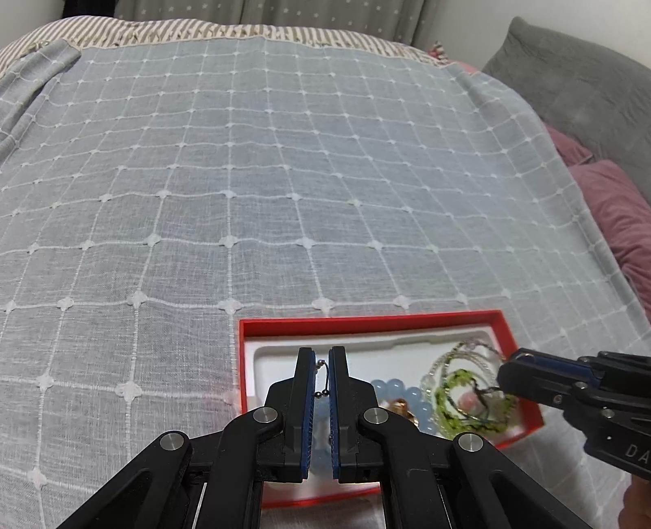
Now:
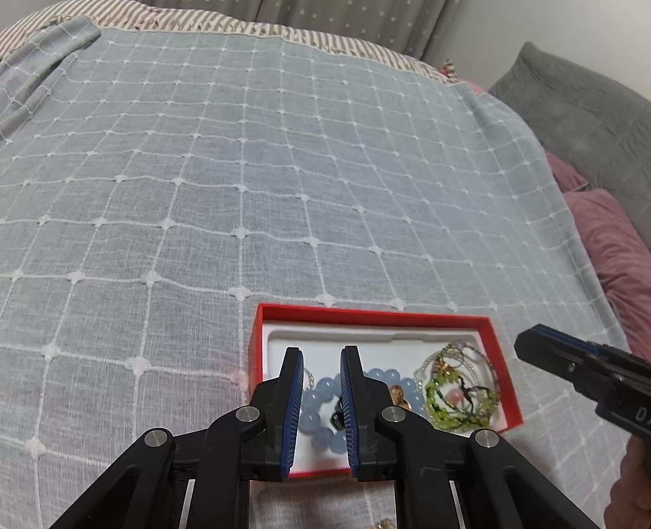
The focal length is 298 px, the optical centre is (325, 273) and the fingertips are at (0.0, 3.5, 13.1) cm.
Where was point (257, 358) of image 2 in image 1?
[243, 380]
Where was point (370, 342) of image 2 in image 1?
[370, 350]
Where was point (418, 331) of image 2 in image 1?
[424, 332]
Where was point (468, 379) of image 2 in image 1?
[482, 379]
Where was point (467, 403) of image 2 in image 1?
[482, 407]
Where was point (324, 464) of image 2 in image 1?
[328, 488]
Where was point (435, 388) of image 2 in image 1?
[445, 394]
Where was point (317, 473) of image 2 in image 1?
[322, 498]
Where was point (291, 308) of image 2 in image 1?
[277, 322]
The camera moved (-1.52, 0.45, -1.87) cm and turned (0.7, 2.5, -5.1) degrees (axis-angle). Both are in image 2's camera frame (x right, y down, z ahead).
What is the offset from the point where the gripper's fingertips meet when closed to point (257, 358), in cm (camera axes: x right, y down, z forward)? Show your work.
Same point in image 1: (243, 380)
Lens distortion: too large to triangulate
Estimated depth ≈ 14.9 cm
Right of the camera ≈ -3.6 cm
Down from the camera ≈ 4.5 cm
From the fingertips = (right, down, depth) − fingertips = (-3.6, 4.5, 14.9) − (0.0, 3.5, 13.1) = (-3.6, 1.0, 1.8) cm
Between the fingers? no
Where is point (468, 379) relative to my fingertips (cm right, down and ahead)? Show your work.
Same point in image 1: (482, 379)
Lens distortion: too large to triangulate
Estimated depth ≈ 19.6 cm
Right of the camera ≈ 10.7 cm
Down from the camera ≈ 8.0 cm
From the fingertips = (right, down, depth) − fingertips = (10.7, 8.0, 19.6) − (0.0, 3.5, 13.1) = (10.7, 4.5, 6.5) cm
Between the fingers? no
